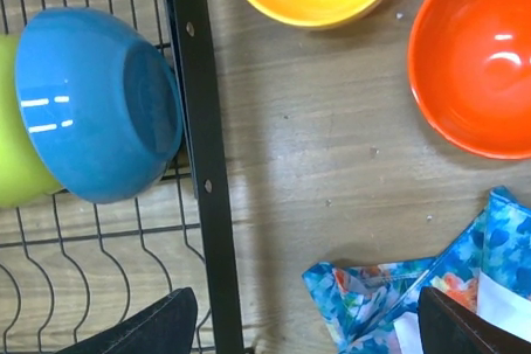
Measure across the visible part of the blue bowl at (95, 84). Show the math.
Real span ≈ 10.6 cm
Opposite edges: (77, 8), (122, 198)
Apparent span = √((122 − 77)² + (198 − 8)²) = 195 px
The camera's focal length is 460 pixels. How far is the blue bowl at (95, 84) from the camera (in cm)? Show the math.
Depth = focal length × real span / apparent span = 460 × 10.6 / 195 = 25.0 cm
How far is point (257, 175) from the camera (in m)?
0.34
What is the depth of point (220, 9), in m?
0.33
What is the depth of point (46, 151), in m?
0.24
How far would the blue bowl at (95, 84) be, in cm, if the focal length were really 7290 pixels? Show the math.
Depth = focal length × real span / apparent span = 7290 × 10.6 / 195 = 396.3 cm
